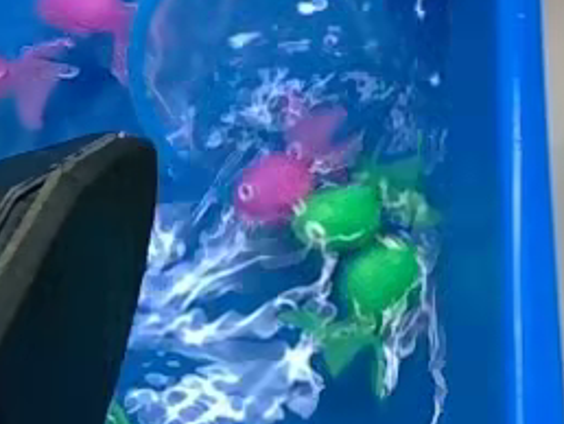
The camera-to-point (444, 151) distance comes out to 21.0 cm.
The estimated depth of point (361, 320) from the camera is 19.4 cm.
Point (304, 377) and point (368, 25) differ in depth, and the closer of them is point (304, 377).
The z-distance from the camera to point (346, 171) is 20.9 cm.
